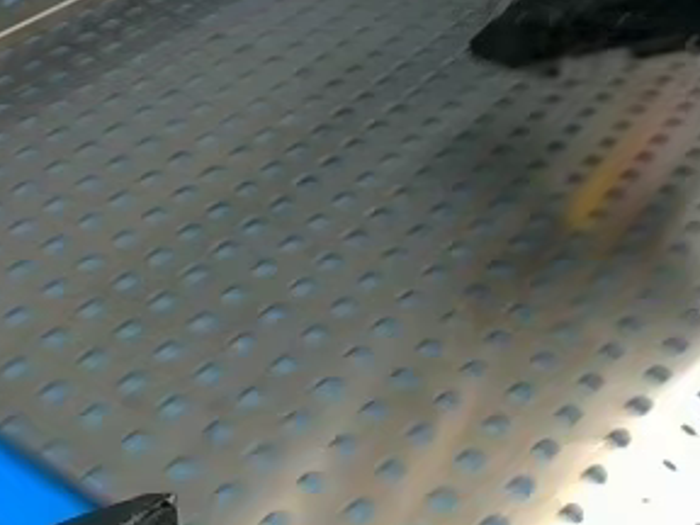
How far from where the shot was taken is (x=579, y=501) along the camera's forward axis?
24.1 cm

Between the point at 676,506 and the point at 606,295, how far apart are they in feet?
0.27

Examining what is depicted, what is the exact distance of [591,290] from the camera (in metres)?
0.30

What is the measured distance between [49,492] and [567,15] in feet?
0.76

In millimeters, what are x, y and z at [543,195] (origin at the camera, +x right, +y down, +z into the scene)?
(68, -23, 342)

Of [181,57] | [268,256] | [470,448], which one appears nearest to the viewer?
[470,448]

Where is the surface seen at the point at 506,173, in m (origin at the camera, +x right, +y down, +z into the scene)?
(0.057, -0.031, 0.351)

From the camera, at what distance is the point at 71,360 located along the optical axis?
27.1 cm

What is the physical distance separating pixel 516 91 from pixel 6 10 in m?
0.21

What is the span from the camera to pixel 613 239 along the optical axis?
0.33m

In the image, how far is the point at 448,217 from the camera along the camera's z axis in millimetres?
329

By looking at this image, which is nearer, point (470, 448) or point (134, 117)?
point (470, 448)

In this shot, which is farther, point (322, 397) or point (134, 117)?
point (134, 117)

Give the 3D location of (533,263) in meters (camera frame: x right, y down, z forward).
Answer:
(0.060, 0.001, 0.313)

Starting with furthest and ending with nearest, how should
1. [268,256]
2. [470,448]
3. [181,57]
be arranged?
[181,57]
[268,256]
[470,448]

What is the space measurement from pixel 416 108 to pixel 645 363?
0.474 feet

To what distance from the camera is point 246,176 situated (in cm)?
33.7

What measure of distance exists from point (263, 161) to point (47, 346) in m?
0.11

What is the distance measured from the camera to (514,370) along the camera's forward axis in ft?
0.90

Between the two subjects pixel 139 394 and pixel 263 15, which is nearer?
pixel 139 394

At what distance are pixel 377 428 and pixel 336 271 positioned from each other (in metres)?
0.07

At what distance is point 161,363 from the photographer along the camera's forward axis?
0.27m

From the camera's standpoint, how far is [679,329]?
29.5 centimetres
